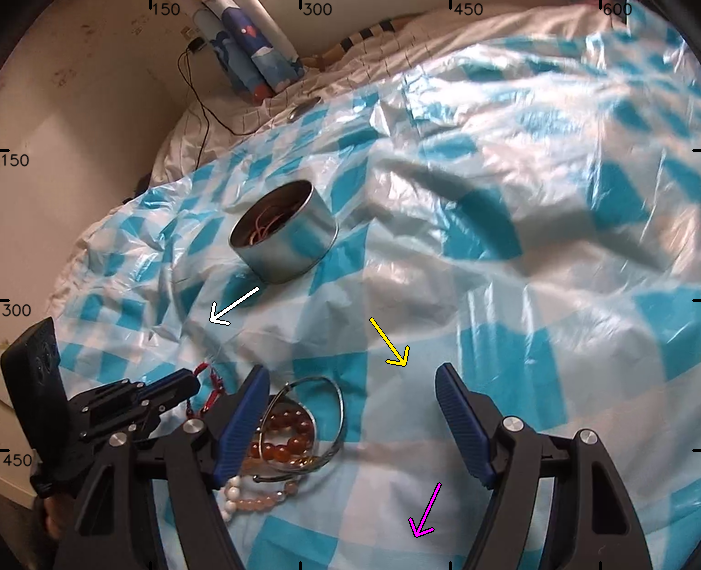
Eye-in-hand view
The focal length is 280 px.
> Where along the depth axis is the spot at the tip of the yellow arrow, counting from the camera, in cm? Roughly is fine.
14 cm
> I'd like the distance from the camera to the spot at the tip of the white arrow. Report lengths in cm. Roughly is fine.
25 cm
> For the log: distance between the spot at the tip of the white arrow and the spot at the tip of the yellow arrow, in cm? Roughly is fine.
20 cm
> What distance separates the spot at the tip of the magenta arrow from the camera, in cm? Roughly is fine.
8 cm
